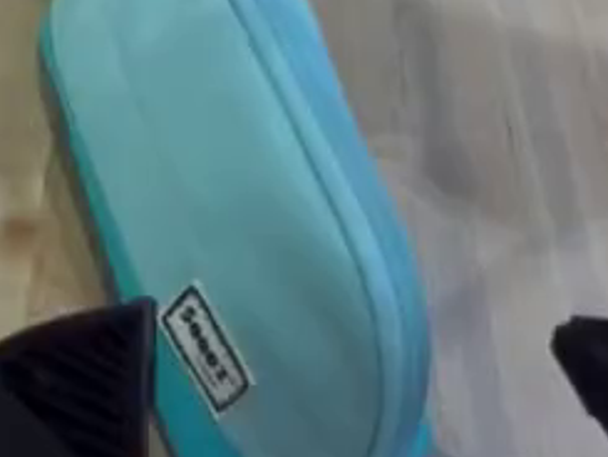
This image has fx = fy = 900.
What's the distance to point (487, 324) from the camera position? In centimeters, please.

About 32.7cm.

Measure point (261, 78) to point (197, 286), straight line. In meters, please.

Somewhere around 0.057m.

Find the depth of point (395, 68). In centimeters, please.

38.3cm, roughly.

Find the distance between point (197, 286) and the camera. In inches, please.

The depth is 9.4in.

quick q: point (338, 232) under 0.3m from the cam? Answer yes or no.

Yes

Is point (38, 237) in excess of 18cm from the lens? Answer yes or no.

Yes

